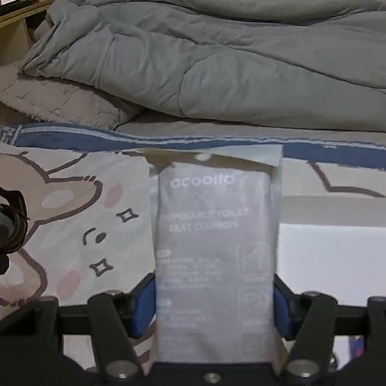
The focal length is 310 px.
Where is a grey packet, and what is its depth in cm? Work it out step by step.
Pixel: (215, 247)
Endpoints: (155, 256), (276, 254)
Span in pixels = √((276 − 155)² + (256 − 254)²) = 121 px
True span ≈ 4.9 cm
Distance from the camera = focal length × true span / span in pixels = 310 × 4.9 / 121 = 12.6 cm
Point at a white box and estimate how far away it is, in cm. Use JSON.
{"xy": [366, 206], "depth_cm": 40.0}
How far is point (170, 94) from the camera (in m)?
0.654
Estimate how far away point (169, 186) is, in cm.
12.9
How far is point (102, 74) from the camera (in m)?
0.618
